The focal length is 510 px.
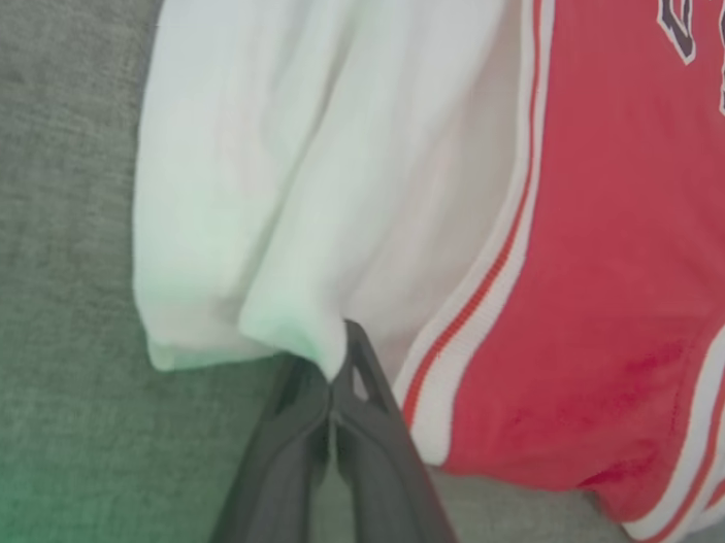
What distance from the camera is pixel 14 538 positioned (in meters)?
0.077

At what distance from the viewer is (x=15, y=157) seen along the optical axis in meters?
0.079

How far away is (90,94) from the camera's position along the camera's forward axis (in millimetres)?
86

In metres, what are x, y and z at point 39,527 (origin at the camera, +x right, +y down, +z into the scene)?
(-0.052, 0.041, 0.079)

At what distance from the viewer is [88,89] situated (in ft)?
0.282

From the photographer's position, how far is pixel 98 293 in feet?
0.280

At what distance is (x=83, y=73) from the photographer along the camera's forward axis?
86mm

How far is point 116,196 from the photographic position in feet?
0.290

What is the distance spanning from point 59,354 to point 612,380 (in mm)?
136

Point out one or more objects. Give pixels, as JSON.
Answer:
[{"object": "hem", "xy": [334, 348]}, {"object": "collar", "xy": [721, 384]}]

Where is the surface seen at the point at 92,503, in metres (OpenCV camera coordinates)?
(-0.045, 0.039, 0.083)

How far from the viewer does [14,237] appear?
78mm
